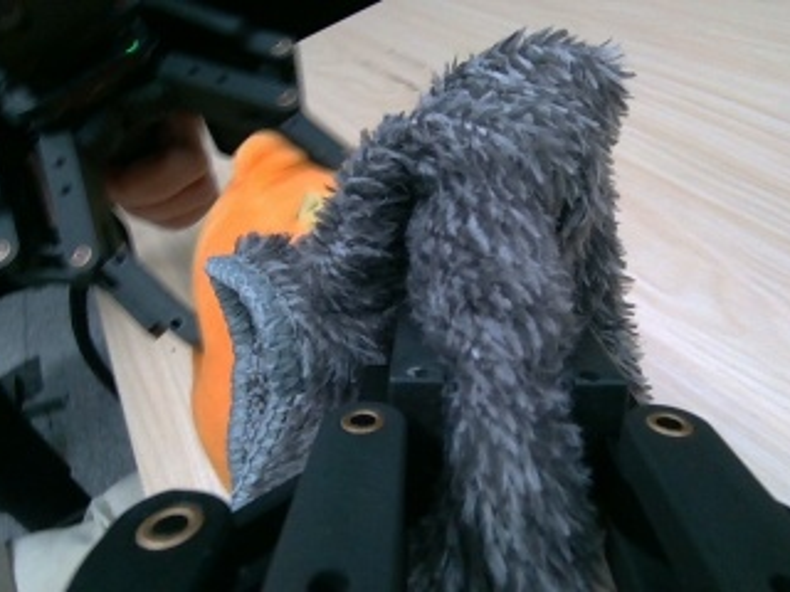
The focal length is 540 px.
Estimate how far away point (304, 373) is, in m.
0.09
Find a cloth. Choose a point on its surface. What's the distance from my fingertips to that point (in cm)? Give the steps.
Where the fingertips would meet: pixel (473, 327), depth ~ 11.2 cm
Cloth: pixel (502, 247), depth ~ 7.6 cm
Ahead = object depth - fingertip depth = 7.6 - 11.2 = -3.6 cm
Right of the fingertips ~ 0.1 cm
Down from the fingertips ~ -1.3 cm
Distance = sqrt(ahead**2 + right**2 + down**2) = sqrt((-3.6)**2 + 0.1**2 + (-1.3)**2) = 3.8 cm
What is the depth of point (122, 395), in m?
0.27
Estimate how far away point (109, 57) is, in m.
0.18
